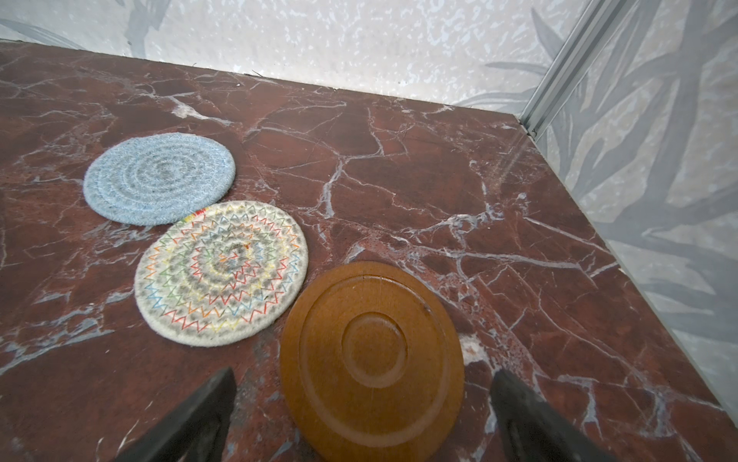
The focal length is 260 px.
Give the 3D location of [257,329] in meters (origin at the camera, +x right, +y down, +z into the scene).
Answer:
(-0.060, 0.054, 0.155)

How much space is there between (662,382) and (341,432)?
226mm

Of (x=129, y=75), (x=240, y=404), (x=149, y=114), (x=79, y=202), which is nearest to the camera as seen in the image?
(x=240, y=404)

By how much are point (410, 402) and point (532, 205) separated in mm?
232

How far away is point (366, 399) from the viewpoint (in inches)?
5.54

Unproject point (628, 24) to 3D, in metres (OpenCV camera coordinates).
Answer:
(0.330, -0.238, 0.319)

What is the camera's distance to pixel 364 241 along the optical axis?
8.44 inches

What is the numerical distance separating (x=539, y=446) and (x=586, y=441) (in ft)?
0.040

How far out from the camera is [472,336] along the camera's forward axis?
0.180m

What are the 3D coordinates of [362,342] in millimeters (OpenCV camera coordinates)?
(2, 63, 159)

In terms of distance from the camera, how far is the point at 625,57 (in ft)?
1.047

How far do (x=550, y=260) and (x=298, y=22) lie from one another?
400mm

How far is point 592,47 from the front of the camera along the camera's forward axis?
34.9cm

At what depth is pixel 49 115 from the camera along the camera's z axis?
0.248 m

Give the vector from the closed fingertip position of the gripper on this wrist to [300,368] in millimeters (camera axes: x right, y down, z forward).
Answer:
(-31, 19, 49)

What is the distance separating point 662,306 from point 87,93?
63.8cm

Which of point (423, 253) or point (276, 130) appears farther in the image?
point (276, 130)

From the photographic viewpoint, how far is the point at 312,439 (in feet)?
0.415

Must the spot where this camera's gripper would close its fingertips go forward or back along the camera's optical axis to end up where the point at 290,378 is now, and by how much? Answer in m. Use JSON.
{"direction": "forward", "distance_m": 0.046}

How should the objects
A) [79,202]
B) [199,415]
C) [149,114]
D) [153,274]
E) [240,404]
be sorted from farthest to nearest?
[149,114] → [79,202] → [153,274] → [240,404] → [199,415]

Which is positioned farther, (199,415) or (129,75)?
(129,75)

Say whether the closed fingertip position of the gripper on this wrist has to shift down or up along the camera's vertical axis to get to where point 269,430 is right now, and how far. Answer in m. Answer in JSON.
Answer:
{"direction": "down", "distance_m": 0.043}

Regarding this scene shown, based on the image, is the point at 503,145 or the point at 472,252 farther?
the point at 503,145

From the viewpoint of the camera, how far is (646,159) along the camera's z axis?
0.959ft

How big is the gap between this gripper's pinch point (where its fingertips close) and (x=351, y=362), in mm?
60

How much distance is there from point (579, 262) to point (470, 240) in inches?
4.06

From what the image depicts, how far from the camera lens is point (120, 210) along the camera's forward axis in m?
0.190
